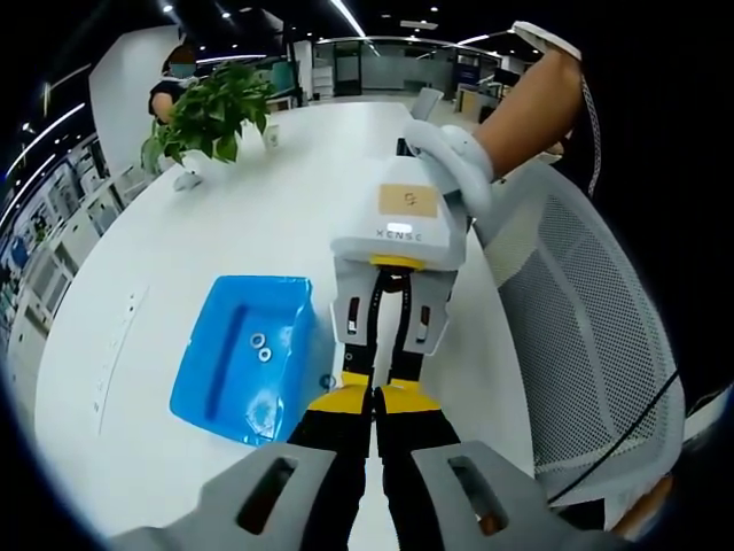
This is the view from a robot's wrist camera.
Tell me the distance between the camera and the plant at pixel (210, 114). Reply in plain English.
=> From where the picture was taken, the plant at pixel (210, 114) is about 35.1 cm away.
How long is the tan sticker from one end to the other? Reply in plain English.
=> In the real world, the longest dimension of the tan sticker is about 2.4 cm.
Along the viewing direction, how far away is the blue container at pixel (248, 401)? Reply in plain English.
=> From the viewpoint of this photo, the blue container at pixel (248, 401) is 20.0 cm away.
